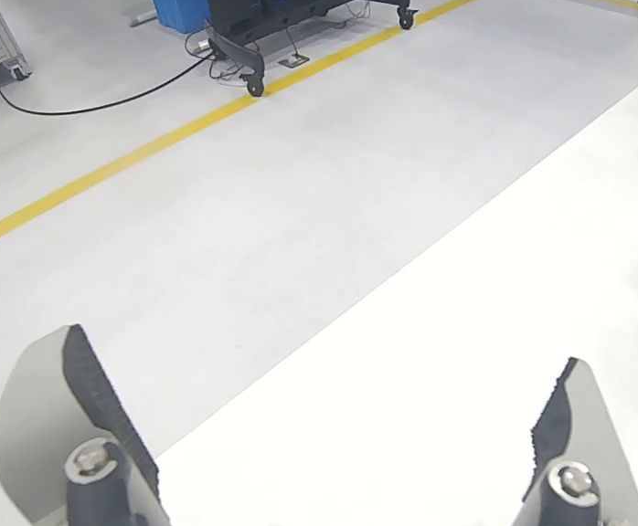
Q: What's the depth to the spot at pixel <442, 99>? In metres, please.
A: 1.92 m
Q: distance from camera to the spot at pixel <163, 316>? In metres, please.
A: 1.22 m
Q: Compared with the spot at pixel <68, 417>, is the spot at pixel <552, 273> closer to the camera? Reply YES or NO.
A: NO
